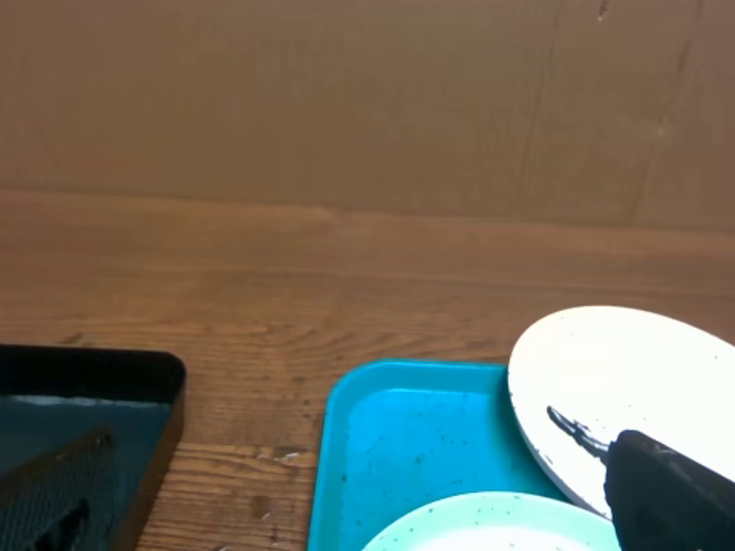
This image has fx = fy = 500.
Between the tray at (411, 446) and pixel (447, 124), the one more in the foreground is the tray at (411, 446).
Between the white plate at (671, 384) and pixel (111, 268), the one more in the foreground is the white plate at (671, 384).
Between pixel (190, 423) and pixel (552, 63), the one more in the foreground is pixel (190, 423).
Between pixel (527, 242) and pixel (561, 403), the one more in the foreground is pixel (561, 403).
